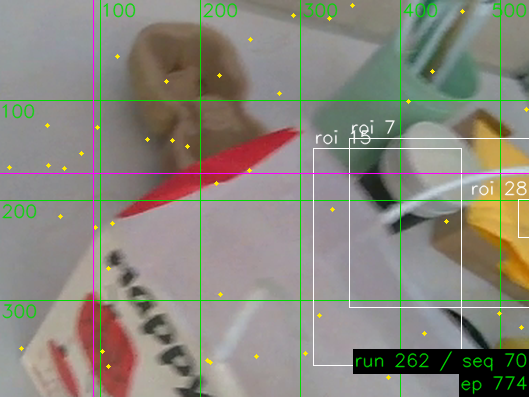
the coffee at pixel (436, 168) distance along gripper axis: 36.9 centimetres
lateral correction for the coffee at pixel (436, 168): Right
